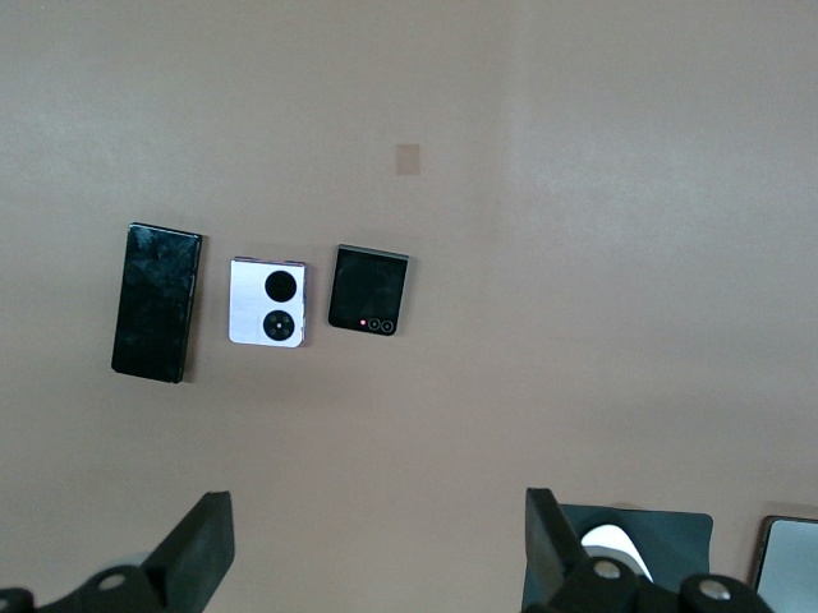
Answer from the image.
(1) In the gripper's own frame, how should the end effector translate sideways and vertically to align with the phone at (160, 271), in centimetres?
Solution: It's 24 cm left and 7 cm up in the gripper's frame.
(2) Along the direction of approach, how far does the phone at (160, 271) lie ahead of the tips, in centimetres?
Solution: Around 34 cm forward.
